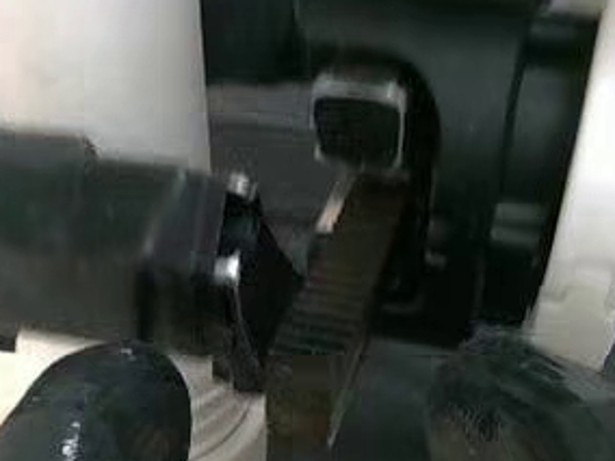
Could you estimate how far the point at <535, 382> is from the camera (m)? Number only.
0.083
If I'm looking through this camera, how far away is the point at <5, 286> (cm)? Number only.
10.4
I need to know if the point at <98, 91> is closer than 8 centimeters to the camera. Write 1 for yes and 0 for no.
0
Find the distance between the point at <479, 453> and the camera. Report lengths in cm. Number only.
8.8
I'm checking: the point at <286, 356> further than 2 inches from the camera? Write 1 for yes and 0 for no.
1
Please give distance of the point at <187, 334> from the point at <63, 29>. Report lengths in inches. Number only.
1.8
